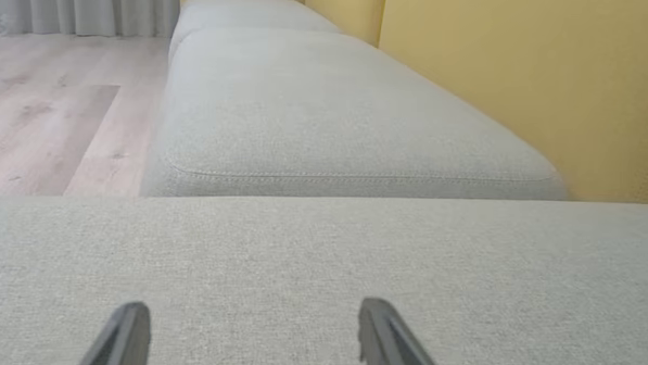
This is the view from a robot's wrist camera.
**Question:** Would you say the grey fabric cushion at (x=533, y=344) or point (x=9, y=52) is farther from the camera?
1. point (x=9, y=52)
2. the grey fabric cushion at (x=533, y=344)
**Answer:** 1. point (x=9, y=52)

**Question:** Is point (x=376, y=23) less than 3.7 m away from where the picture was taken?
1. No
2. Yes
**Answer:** 2. Yes

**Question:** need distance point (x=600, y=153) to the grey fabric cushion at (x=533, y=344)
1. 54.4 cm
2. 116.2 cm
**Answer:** 1. 54.4 cm

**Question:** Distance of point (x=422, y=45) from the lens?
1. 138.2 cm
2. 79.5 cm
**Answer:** 1. 138.2 cm

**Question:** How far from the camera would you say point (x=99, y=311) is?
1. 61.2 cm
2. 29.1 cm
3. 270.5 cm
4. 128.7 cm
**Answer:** 2. 29.1 cm

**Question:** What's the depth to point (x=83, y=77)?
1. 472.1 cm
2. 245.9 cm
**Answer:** 2. 245.9 cm

